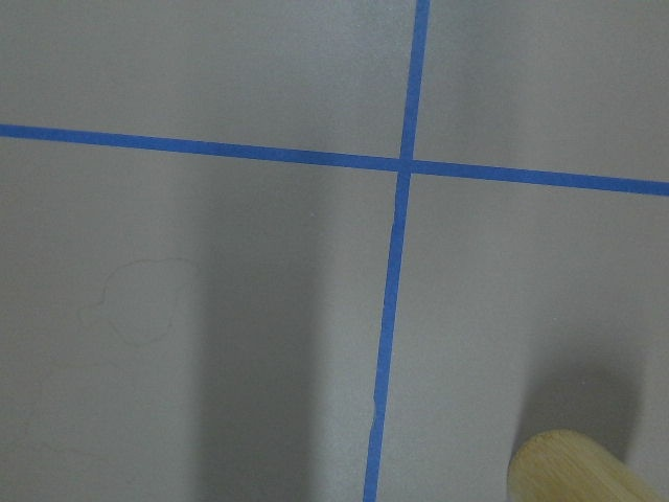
> Please tell me the depth of the surface at (27, 470) as seen from the camera. (Unit: centimeters)
39 cm
> What's the 3D distance the surface at (323, 183) to the surface at (431, 267), in centimeters?
10 cm
> From this vantage point, how far off is the surface at (431, 267), in centimeters?
37 cm
> How far is the surface at (645, 368) from where the picture was taken, in centimeters?
36 cm
> Taking 10 cm as the threshold, is the surface at (571, 131) beyond it from the camera? (yes/no)
yes
> Camera-to-surface at (281, 156) range, in centimeters?
38 cm
> the depth at the surface at (323, 183), in centimeters?
37 cm
